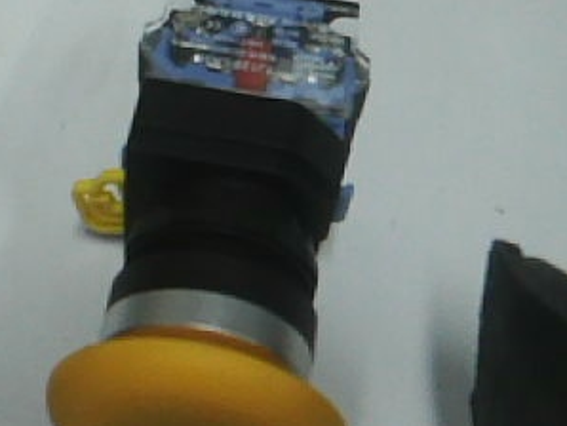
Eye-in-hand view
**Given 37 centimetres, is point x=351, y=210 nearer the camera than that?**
Yep

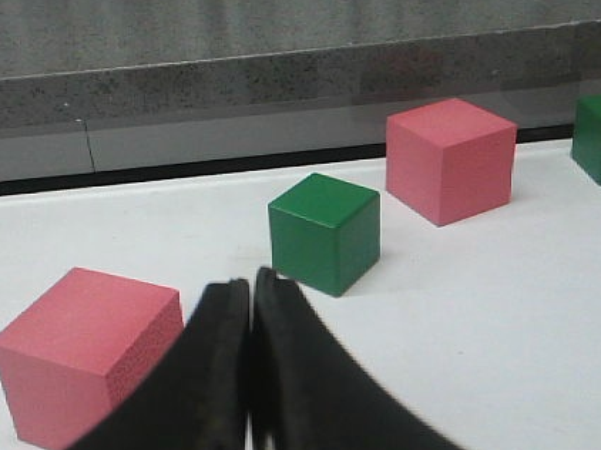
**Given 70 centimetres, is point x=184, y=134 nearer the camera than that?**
Yep

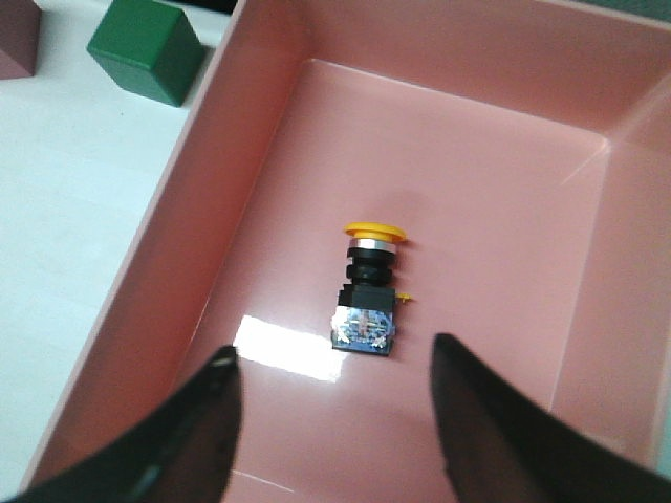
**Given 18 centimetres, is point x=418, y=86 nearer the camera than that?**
Nope

